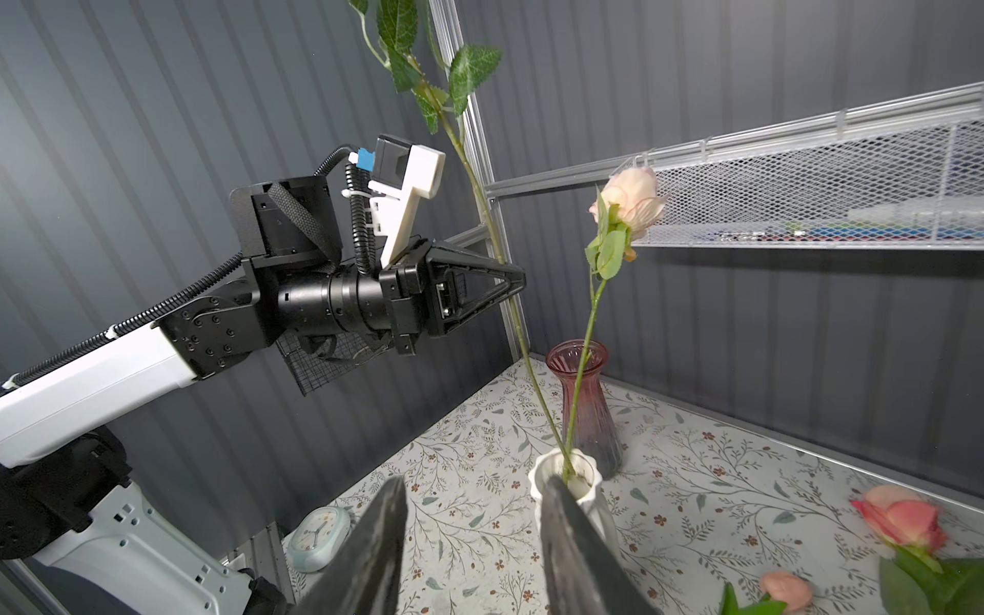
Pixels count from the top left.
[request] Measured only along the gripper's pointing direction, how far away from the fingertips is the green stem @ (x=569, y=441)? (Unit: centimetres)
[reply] Approx. 19.6 centimetres.
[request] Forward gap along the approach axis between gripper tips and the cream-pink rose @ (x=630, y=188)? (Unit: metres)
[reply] Looks like 0.292 metres.
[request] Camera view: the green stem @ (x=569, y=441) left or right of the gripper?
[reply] I'm going with right.
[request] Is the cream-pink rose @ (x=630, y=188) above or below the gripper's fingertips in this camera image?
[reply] In the camera image, the cream-pink rose @ (x=630, y=188) is above the gripper's fingertips.
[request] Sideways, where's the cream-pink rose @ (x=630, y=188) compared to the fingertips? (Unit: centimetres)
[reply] Roughly 16.2 centimetres right for the cream-pink rose @ (x=630, y=188).
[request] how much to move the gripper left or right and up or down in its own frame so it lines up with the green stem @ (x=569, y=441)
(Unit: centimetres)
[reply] Aligning the claw with the green stem @ (x=569, y=441) in the gripper's frame takes 10.2 centimetres right and 19.7 centimetres down.
